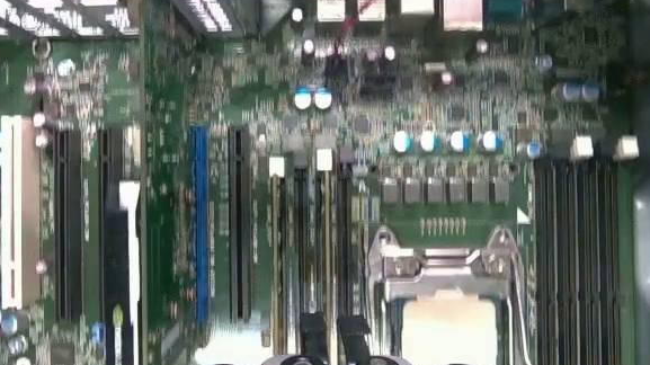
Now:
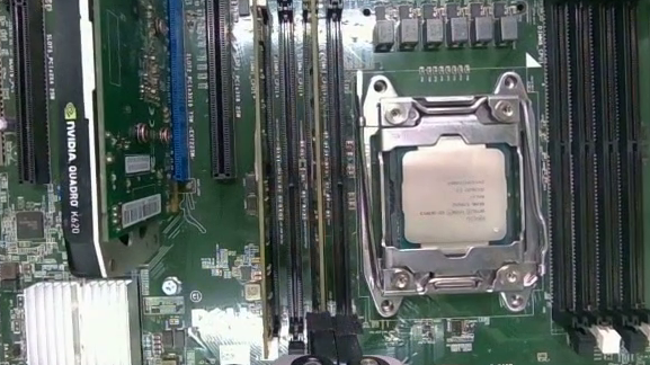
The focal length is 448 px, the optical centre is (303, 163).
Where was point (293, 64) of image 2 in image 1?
[306, 216]
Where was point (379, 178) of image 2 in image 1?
[381, 324]
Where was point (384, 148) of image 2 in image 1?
[387, 298]
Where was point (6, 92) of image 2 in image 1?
[45, 233]
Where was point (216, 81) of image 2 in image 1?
[237, 234]
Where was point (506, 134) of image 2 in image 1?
[497, 287]
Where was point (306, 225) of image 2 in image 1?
hidden
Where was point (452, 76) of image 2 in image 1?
[449, 229]
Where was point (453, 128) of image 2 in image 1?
[449, 281]
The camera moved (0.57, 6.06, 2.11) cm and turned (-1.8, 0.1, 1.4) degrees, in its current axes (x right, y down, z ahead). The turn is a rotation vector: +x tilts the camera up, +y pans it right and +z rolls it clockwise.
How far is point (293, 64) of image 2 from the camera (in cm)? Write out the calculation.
Same point in image 1: (306, 216)
Lens distortion: small
With the camera's turn undone = (306, 216) rotated by (1.8, -0.1, -1.4) degrees = (306, 202)
Disparity in y = 202 - 64 = 138 px
Pixels from centre = 202 - 163 = 39 px
Depth = (focal length × move down - pixels from centre × move ahead) / disparity = (448 × 6.06 - 39 × 2.11) / 138 = (2714.88 - 82.29) / 138 = 2632.59 / 138 = 19.1 cm
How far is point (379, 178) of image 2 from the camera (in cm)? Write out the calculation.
Same point in image 1: (381, 324)
Lens distortion: small
With the camera's turn undone = (381, 324) rotated by (1.8, -0.1, -1.4) degrees = (383, 306)
Disparity in y = 306 - 178 = 128 px
Pixels from centre = 306 - 163 = 143 px
Depth = (focal length × move down - pixels from centre × move ahead) / disparity = (448 × 6.06 - 143 × 2.11) / 128 = (2714.88 - 301.73) / 128 = 2413.15 / 128 = 18.9 cm
